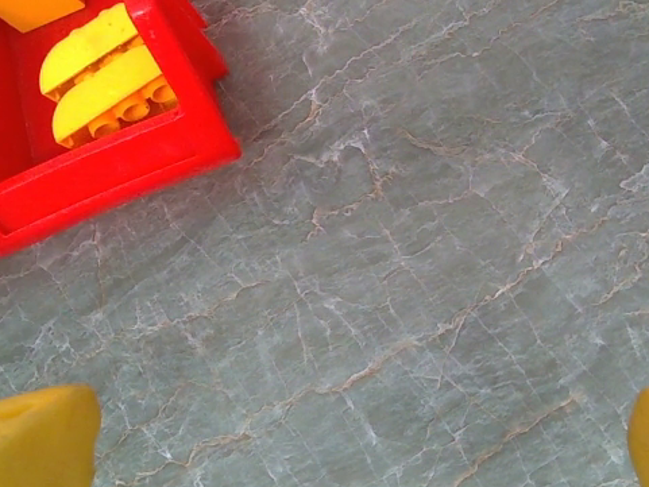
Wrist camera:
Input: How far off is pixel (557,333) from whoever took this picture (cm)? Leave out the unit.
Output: 20.2
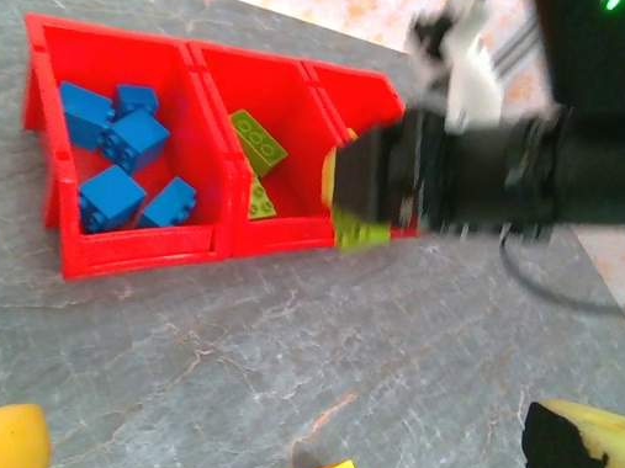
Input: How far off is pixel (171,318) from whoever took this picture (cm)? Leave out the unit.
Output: 34.4
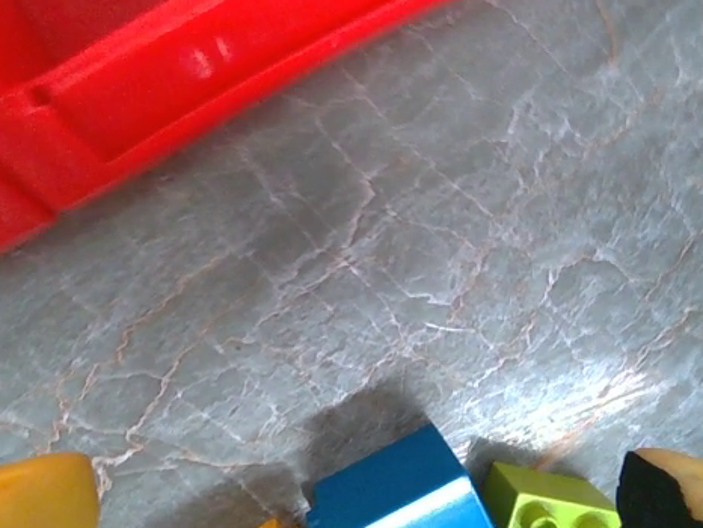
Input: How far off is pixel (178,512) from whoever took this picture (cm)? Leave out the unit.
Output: 16.4
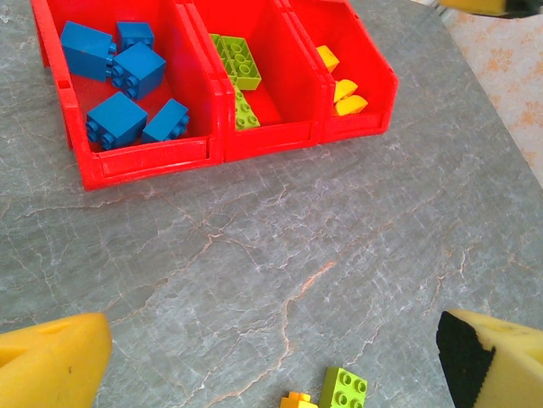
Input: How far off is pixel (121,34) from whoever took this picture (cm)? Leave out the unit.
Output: 31.8
